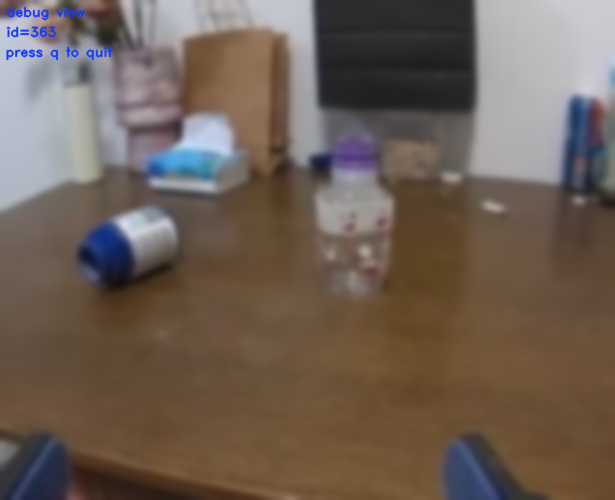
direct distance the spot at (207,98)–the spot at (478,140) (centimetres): 50.1
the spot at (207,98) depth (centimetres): 95.7
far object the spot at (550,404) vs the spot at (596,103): spot at (596,103)
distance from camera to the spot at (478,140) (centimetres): 93.1
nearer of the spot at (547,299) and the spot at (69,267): spot at (547,299)
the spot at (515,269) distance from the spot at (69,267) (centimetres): 48.8
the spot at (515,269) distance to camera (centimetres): 54.1
